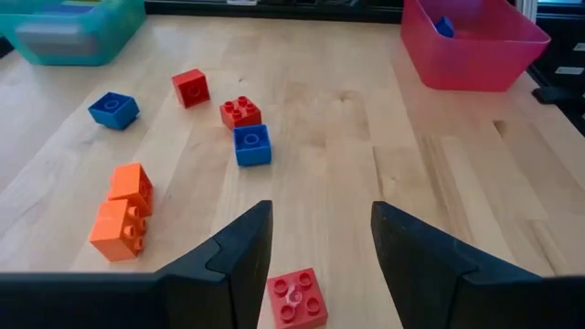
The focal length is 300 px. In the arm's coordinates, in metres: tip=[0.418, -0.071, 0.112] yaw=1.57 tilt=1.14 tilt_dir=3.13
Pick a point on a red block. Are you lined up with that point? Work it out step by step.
Red block: pixel (297, 297)
Spot straight below the gripper: (306, 312)
Gap right in the picture ≈ -0.005 m
Gap up in the picture ≈ 0.009 m
Picture right, in the arm's axes = (cos(yaw), sin(yaw)) = (cos(1.57), sin(1.57)) = (0.001, 1.000)
Picture up, in the arm's axes = (-sin(yaw), cos(yaw)) = (-1.000, 0.001)
Move = gap right × picture right + gap up × picture up = -0.005 × (0.001, 1.000) + 0.009 × (-1.000, 0.001) = (-0.009, -0.005) m
Goal = tip + move = (0.418, -0.071) + (-0.009, -0.005) = (0.409, -0.076) m
Distance to move = √((-0.009)² + (-0.005)²) = 0.010 m
Lined up (within 0.02 m)? 0.010 < 0.02, so yes
